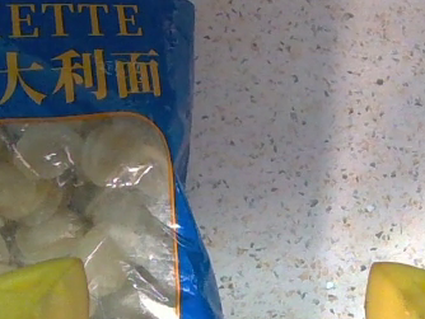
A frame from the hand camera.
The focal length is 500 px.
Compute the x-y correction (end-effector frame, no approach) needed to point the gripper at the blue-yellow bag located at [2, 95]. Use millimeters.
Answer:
67 mm left / 8 mm up
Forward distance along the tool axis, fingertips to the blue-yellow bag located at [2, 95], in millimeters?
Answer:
roughly 65 mm
